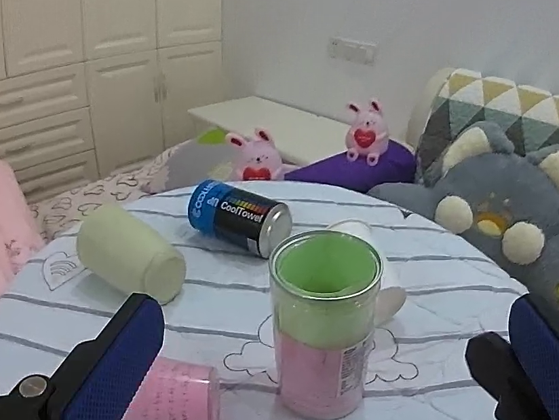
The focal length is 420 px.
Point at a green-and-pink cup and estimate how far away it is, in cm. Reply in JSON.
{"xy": [325, 327], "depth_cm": 22.9}
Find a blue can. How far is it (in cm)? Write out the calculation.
Pixel: (240, 216)
Endpoints: (229, 243), (249, 192)
Apparent size = √((249 − 229)² + (243 − 192)²) = 55 px
Actual size ≈ 6.3 cm
Depth = focal length × actual size / apparent size = 420 × 6.3 / 55 = 48.1 cm
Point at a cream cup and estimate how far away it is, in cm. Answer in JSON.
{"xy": [130, 252], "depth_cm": 35.7}
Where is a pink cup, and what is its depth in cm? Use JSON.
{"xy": [173, 401], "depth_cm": 22.7}
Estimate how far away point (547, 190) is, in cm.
84.8
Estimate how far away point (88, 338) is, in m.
0.319
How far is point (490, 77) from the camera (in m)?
1.161
